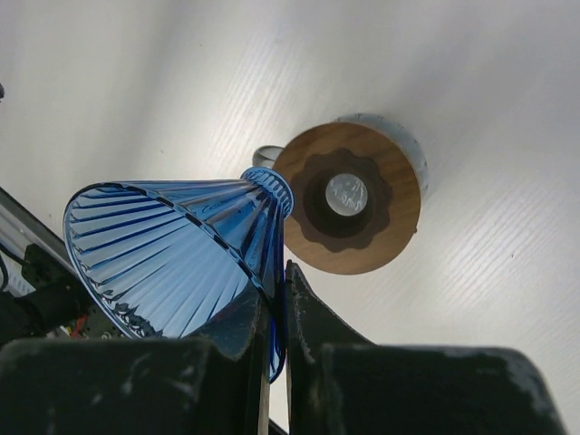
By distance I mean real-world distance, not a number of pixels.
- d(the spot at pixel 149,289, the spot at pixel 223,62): 26 cm
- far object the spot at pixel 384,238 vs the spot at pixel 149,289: the spot at pixel 384,238
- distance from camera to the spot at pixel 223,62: 34 cm
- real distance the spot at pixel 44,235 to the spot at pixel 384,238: 53 cm
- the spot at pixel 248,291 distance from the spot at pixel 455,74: 26 cm
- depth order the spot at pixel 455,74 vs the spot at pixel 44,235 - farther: the spot at pixel 44,235
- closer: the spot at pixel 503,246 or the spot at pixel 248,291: the spot at pixel 248,291
